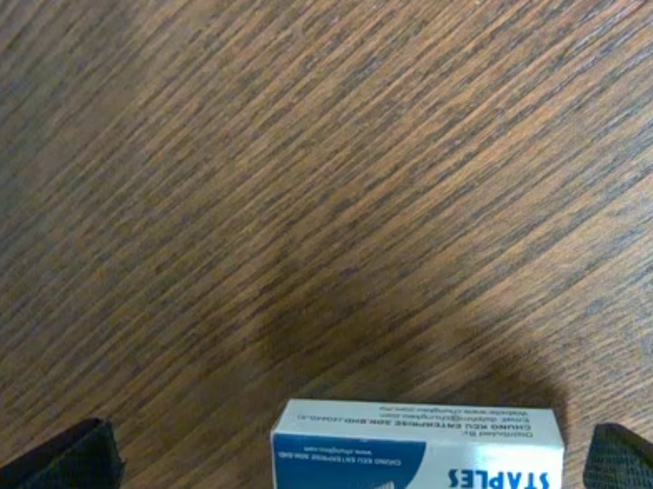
The three-part move needed to put the fingertips on the box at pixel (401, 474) is 0.9cm right, 0.5cm down and 0.1cm back.
